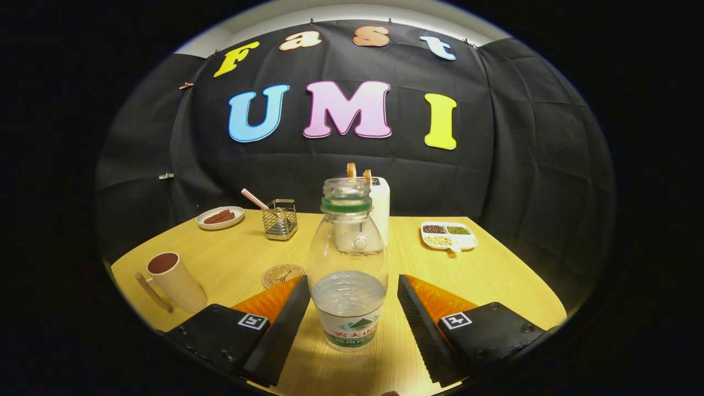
> the depth at the wooden table @ (495, 274)? Tell me briefly.
The depth is 0.263 metres.
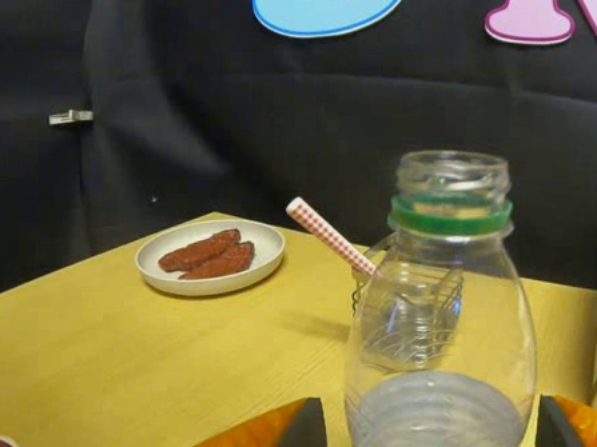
> the depth at pixel (573, 268)? Tell me briefly.
The depth is 0.482 metres.
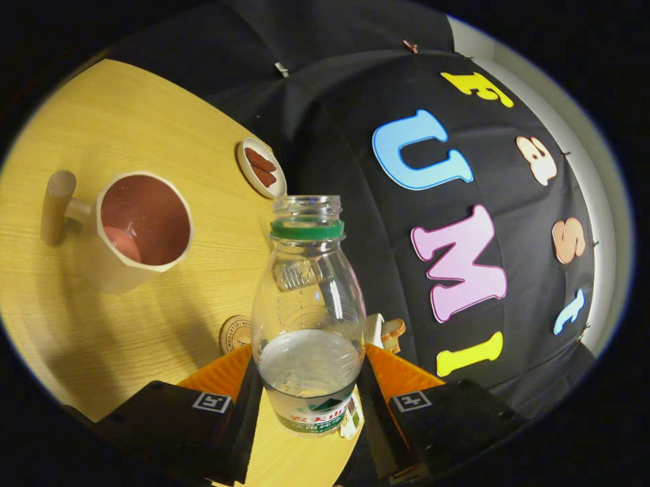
> the depth at pixel (240, 191)? Tell me briefly.
The depth is 0.485 metres.
